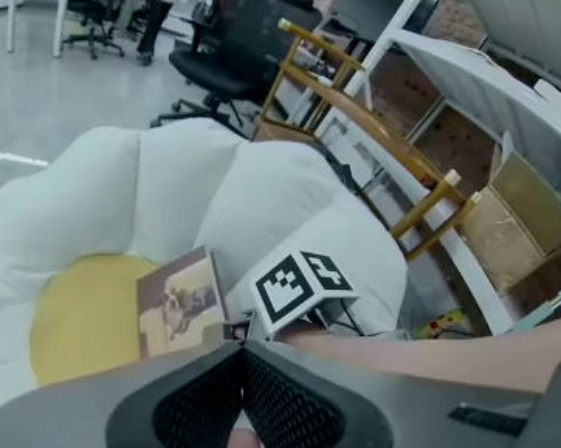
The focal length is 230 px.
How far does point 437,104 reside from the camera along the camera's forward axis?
1188 millimetres

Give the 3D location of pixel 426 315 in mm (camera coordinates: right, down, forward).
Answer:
(697, 421, 1002)

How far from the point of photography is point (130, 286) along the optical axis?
0.40 m

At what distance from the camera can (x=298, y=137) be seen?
905 mm

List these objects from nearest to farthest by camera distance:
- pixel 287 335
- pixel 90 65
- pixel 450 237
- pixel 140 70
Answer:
pixel 287 335 → pixel 450 237 → pixel 90 65 → pixel 140 70

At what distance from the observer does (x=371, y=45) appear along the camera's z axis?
4.109ft

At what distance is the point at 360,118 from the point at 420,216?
234 mm

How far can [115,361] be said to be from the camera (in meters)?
0.29

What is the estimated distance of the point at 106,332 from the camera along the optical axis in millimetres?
312

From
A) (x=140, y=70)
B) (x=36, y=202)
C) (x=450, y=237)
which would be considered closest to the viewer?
(x=36, y=202)

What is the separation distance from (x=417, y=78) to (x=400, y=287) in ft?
5.36

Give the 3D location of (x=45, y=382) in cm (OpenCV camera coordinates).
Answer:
(-35.9, 25.6, 21.4)

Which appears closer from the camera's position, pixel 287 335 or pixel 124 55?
pixel 287 335

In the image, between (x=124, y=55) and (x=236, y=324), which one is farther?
(x=124, y=55)

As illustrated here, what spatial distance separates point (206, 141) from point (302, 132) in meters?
0.61

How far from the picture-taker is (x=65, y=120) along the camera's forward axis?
86.4cm

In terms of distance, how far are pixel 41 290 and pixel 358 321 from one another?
1.801 ft

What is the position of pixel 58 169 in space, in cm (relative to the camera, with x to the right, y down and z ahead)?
(-44.7, -11.5, 34.5)

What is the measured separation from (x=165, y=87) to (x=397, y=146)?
77.75 inches

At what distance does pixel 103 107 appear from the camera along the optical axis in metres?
1.08

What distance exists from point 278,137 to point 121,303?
691 mm

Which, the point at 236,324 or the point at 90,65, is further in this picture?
the point at 90,65

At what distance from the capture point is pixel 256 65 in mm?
1260
